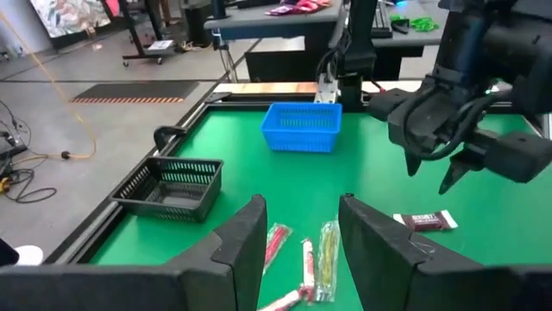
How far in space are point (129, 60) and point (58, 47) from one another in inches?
72.45

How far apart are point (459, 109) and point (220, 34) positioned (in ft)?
3.042

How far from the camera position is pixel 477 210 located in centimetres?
40.0

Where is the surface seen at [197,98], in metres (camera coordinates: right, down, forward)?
(-0.856, -0.625, 2.938)

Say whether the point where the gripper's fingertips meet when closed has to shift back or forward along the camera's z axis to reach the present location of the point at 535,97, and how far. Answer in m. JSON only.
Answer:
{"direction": "forward", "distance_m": 0.087}

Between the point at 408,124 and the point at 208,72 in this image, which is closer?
the point at 408,124

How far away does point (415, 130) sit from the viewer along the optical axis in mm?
257

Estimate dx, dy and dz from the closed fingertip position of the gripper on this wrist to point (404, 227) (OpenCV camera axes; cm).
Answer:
(2.5, 0.0, -3.3)

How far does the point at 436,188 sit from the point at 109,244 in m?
0.518

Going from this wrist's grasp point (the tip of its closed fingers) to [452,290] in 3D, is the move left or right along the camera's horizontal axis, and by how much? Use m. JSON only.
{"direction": "right", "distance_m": 0.019}

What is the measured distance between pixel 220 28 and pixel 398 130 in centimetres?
89.1

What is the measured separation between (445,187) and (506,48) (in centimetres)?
17.0

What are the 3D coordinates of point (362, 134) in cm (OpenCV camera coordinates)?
(17.5, -5.0, 58.1)

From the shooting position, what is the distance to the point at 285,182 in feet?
1.614

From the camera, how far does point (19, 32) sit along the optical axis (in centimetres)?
455.6

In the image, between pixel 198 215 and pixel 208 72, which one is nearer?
pixel 198 215

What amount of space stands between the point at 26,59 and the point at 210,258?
691.2cm

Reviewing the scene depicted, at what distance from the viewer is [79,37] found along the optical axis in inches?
201.93

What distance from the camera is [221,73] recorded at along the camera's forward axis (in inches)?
136.21

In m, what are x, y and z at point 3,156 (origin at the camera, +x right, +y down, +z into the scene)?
(-2.311, -0.013, 2.323)

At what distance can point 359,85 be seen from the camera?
629mm

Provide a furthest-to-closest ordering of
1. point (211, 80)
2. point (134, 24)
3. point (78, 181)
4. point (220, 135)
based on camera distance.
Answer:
1. point (134, 24)
2. point (211, 80)
3. point (78, 181)
4. point (220, 135)

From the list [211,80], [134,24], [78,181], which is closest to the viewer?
[78,181]

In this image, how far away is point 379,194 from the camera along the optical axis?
44.5 cm

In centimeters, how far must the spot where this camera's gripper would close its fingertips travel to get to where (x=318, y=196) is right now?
35.6

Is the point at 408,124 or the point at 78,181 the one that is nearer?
the point at 408,124

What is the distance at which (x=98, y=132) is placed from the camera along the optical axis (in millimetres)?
2556
